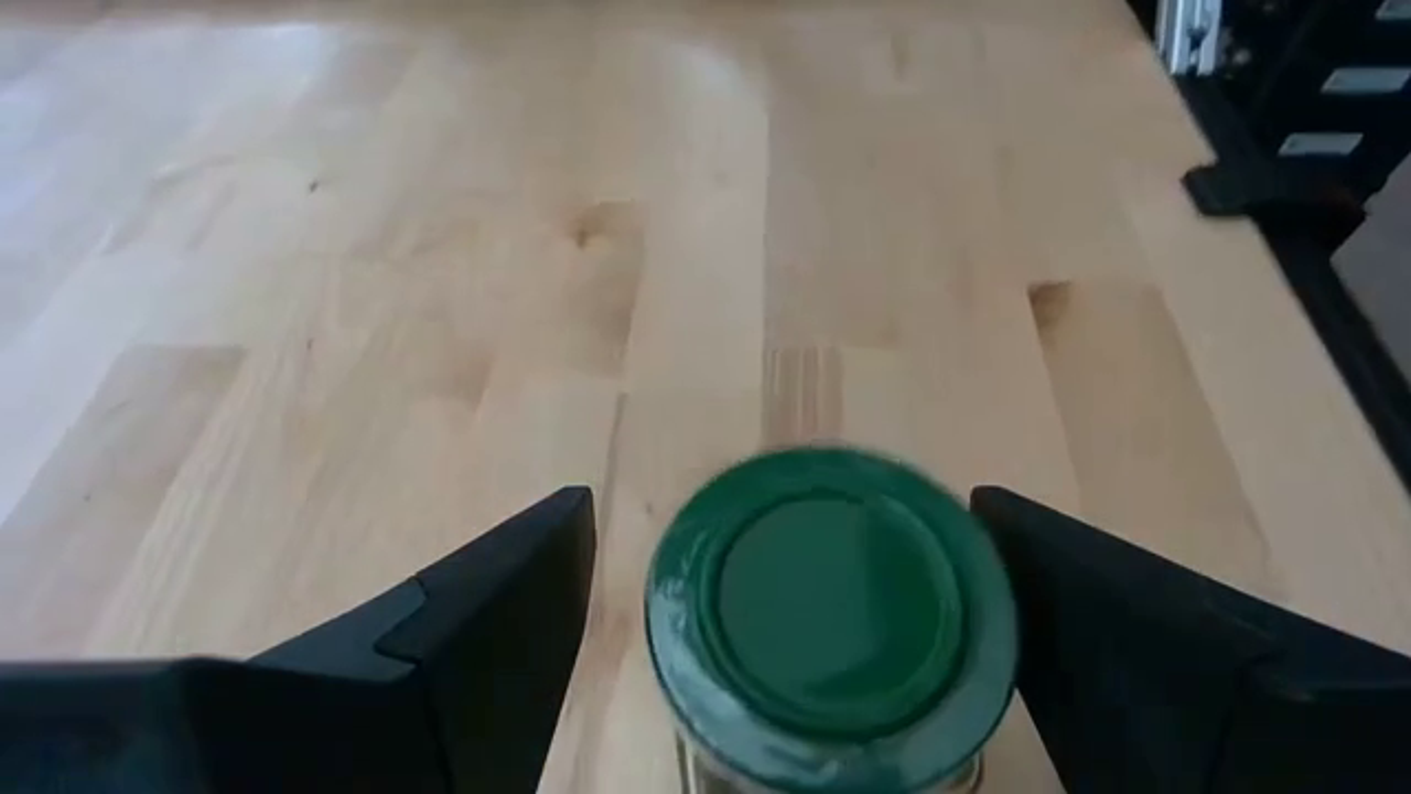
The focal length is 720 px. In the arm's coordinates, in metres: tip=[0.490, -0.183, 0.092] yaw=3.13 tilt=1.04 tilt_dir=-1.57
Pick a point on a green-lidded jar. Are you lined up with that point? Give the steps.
Green-lidded jar: at (834, 640)
Where the gripper would land, going straight down: (777, 529)
Error right in the picture ≈ 0.004 m
Error up in the picture ≈ -0.024 m
Picture right, in the arm's axes = (cos(yaw), sin(yaw)) = (cos(3.13), sin(3.13)) = (-1.000, 0.012)
Picture up, in the arm's axes = (-sin(yaw), cos(yaw)) = (-0.012, -1.000)
Move = error right × picture right + error up × picture up = 0.004 × (-1.000, 0.012) + (-0.024) × (-0.012, -1.000) = (-0.004, 0.024) m
Goal = tip + move = (0.490, -0.183) + (-0.004, 0.024) = (0.486, -0.159) m
Length of the move = √((-0.004)² + 0.024²) = 0.024 m
Lined up (within 0.02 m)? 0.024 ≥ 0.02, so no
